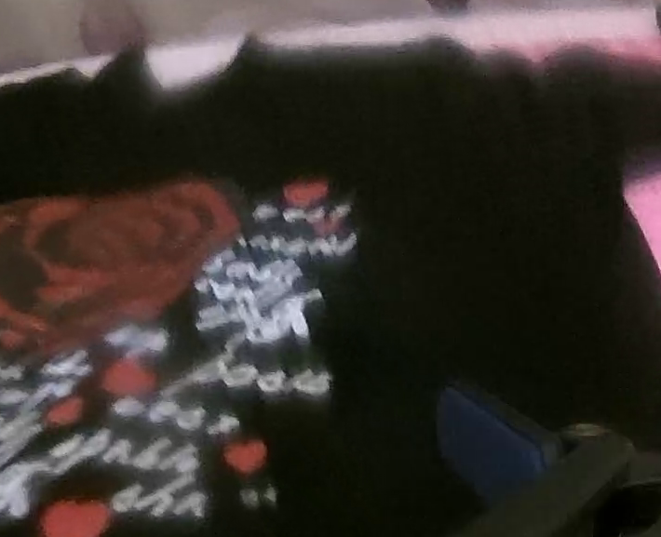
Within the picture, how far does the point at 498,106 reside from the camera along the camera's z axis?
0.360 metres

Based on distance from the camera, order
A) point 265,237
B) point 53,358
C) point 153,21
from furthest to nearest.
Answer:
point 153,21 > point 265,237 > point 53,358

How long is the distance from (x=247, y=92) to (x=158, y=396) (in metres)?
0.234

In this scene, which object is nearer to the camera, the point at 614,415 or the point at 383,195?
the point at 614,415

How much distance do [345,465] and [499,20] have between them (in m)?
0.438

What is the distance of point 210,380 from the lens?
229mm

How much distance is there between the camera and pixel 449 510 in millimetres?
181

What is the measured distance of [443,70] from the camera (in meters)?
0.405

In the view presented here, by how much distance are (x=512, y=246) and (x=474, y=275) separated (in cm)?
2.4

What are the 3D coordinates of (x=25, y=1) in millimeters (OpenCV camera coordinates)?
(-245, -220, 497)

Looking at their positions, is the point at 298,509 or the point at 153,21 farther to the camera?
the point at 153,21

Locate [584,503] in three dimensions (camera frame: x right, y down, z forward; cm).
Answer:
(3.1, 2.8, 7.5)

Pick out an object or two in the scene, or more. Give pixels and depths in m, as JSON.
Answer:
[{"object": "shirt", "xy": [186, 309], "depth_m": 0.259}]

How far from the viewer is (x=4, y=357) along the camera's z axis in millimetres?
243

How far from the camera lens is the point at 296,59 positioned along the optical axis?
0.435m

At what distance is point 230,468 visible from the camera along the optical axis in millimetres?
199

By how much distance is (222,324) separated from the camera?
0.251 meters

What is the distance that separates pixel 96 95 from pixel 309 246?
0.213 metres
